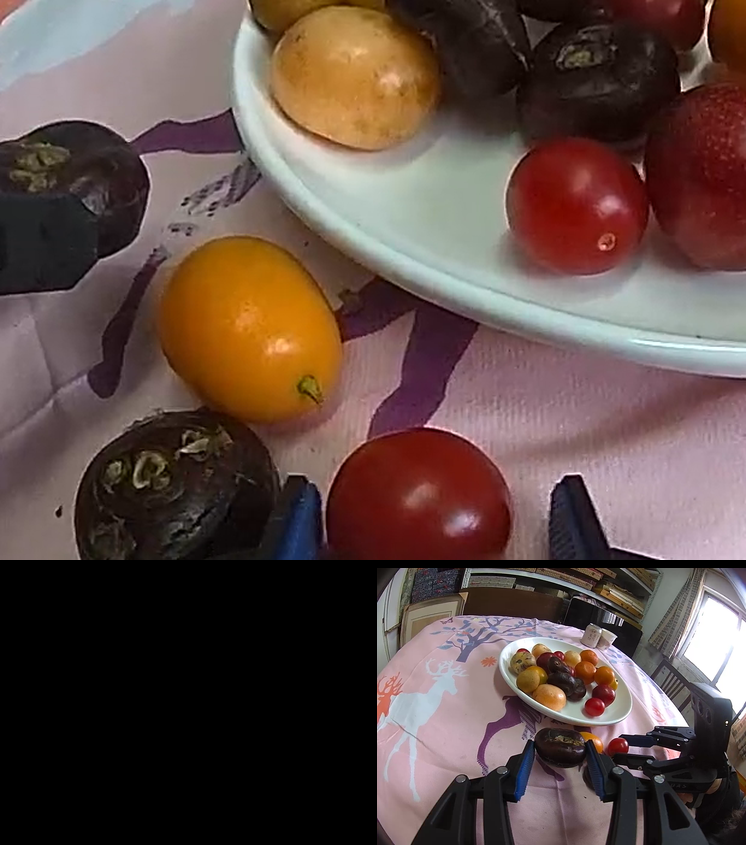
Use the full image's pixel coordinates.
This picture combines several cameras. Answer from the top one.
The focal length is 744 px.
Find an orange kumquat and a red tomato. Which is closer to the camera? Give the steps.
Orange kumquat: at (252, 327), depth ≈ 13.6 cm
Red tomato: at (417, 513), depth ≈ 11.2 cm
Comparison: 11.2 < 13.6
Answer: red tomato
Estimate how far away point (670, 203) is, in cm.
14.1
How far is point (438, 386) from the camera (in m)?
0.154
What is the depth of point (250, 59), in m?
0.185
